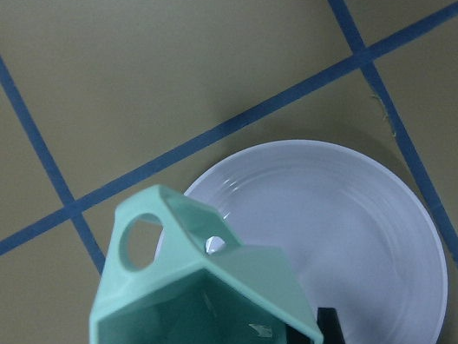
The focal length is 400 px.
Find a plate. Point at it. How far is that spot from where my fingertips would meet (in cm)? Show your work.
Where the fingertips would meet: pixel (311, 334), depth ≈ 16.0 cm
Plate: pixel (357, 236), depth ≈ 28.9 cm
Forward = object depth - fingertip depth = 28.9 - 16.0 = 12.9 cm
Right of the fingertips ≈ 4.3 cm
Down from the fingertips ≈ -2.4 cm
Straight-line distance = √(forward² + right² + down²) = √(12.9² + 4.3² + (-2.4)²) = 13.8 cm
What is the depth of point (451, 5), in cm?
27.4
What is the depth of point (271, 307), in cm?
13.6
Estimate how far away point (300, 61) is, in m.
0.283
